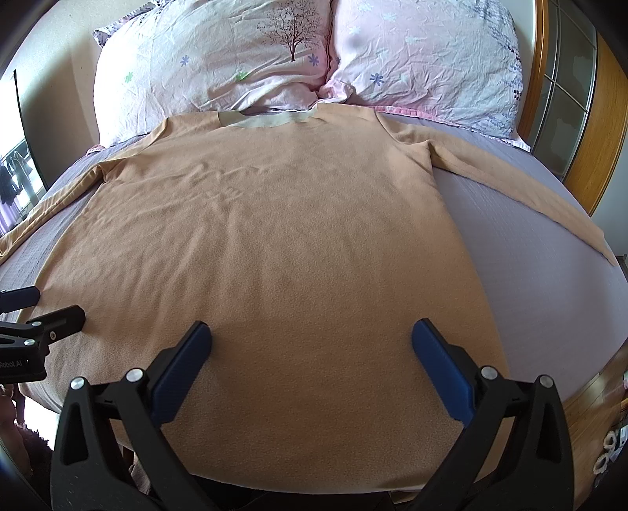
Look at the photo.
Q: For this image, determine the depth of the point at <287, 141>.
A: 26.0cm
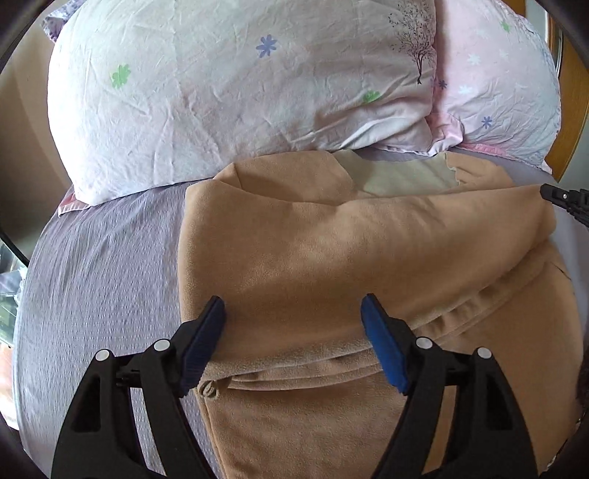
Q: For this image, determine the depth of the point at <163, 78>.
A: 13.0cm
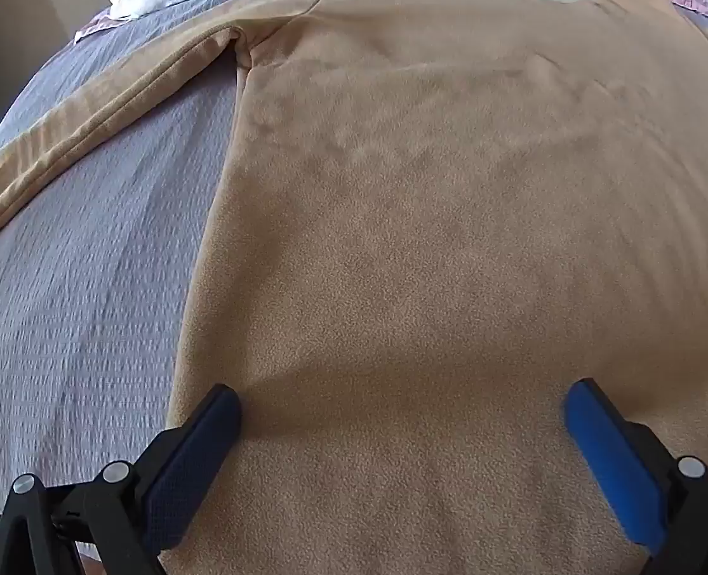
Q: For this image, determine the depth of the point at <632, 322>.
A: 10.9cm
